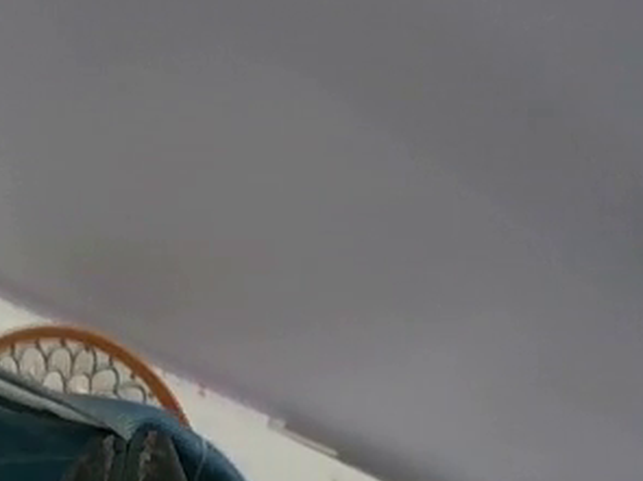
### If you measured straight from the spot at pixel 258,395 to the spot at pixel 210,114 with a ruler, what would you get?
About 12.2 inches

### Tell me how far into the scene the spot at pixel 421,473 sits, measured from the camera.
About 32.9 inches

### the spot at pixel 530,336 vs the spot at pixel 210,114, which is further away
The spot at pixel 530,336

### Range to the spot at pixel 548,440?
About 30.7 inches

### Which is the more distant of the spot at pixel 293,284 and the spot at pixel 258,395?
The spot at pixel 258,395

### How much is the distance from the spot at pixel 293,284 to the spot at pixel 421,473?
About 11.8 inches

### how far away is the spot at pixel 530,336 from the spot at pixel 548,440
About 6.2 inches

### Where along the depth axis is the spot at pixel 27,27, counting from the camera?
About 19.1 inches

